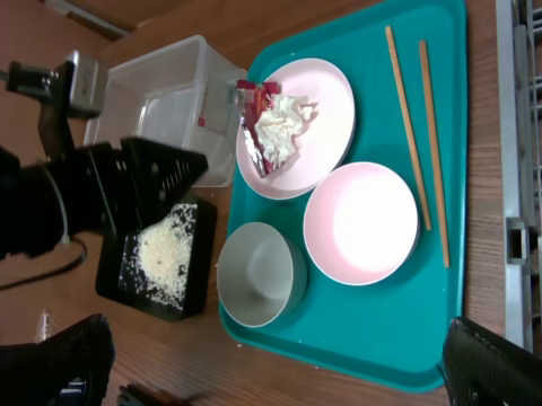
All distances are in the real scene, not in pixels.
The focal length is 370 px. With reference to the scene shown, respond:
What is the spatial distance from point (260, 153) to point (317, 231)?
142 mm

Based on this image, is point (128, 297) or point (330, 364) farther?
point (128, 297)

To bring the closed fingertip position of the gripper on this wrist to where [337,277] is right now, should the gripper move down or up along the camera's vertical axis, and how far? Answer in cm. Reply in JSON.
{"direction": "down", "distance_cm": 3.9}

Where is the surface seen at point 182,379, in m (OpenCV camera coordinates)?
(-0.130, 0.259, 0.537)

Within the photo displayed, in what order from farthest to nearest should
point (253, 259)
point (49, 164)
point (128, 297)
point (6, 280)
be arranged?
point (6, 280)
point (128, 297)
point (253, 259)
point (49, 164)

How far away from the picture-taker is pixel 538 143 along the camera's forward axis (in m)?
0.30

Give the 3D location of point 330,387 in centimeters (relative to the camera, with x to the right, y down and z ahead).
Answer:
(6.3, 19.7, 38.8)

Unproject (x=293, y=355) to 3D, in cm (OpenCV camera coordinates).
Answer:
(2.5, 17.1, 40.8)

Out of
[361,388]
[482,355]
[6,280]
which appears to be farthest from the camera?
[6,280]

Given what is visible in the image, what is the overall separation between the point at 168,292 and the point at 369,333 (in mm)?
348

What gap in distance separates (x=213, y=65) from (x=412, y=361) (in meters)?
0.42

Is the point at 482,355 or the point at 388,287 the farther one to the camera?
the point at 388,287

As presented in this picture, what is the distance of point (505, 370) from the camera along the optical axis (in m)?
0.07

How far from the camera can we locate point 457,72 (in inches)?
13.89

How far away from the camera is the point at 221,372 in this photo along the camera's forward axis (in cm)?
49.1

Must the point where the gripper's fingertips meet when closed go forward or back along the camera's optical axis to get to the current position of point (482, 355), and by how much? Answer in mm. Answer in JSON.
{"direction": "back", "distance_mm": 18}

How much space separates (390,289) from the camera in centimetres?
36.4

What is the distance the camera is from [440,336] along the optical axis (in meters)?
0.33

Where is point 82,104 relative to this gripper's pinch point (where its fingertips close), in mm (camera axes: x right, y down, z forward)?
(-137, -106, 169)

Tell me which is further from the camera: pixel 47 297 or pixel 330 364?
pixel 47 297

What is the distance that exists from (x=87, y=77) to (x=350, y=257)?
11.38 inches

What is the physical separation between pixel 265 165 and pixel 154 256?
11.43 inches

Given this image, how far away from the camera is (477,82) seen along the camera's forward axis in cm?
34.7

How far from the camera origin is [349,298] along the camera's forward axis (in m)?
0.39

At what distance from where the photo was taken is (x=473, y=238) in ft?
1.07

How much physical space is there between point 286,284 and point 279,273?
1.7cm

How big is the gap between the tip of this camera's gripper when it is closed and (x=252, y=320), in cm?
34.6
